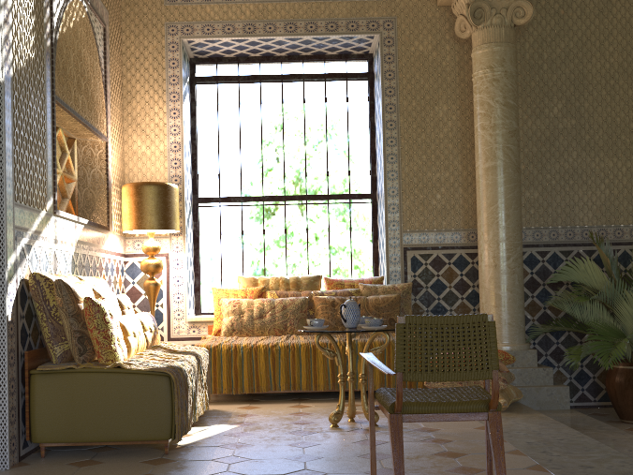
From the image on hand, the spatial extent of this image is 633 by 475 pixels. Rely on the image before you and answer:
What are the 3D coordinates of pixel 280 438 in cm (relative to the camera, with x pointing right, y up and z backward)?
(-34, -187, -765)

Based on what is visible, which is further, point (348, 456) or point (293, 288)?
point (293, 288)

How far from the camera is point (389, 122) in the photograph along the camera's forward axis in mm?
11815

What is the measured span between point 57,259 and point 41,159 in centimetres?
104

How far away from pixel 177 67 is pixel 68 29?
2987mm

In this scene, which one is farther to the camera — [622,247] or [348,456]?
[622,247]

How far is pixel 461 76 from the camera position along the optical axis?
11895 millimetres

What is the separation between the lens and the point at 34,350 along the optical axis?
709cm

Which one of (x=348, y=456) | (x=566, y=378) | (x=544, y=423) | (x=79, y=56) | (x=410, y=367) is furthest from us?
(x=566, y=378)

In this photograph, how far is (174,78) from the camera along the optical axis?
1175cm

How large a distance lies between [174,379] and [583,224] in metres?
7.11

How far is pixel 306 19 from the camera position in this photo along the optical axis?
11.9 metres

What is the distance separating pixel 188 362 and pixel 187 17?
19.1 ft

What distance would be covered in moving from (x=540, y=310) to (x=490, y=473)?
615 centimetres

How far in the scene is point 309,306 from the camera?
11.0 meters

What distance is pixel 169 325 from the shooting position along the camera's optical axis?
454 inches

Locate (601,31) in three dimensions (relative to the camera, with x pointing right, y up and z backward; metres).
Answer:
(4.03, 2.91, -11.99)

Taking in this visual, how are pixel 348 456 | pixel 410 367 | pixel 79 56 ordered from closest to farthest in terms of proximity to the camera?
1. pixel 410 367
2. pixel 348 456
3. pixel 79 56

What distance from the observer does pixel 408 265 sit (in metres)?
11.7

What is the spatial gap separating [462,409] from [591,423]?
4.55 meters

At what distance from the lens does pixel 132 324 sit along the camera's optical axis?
8.06m

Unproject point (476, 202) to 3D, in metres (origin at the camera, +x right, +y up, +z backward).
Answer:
(2.24, 0.48, -11.78)
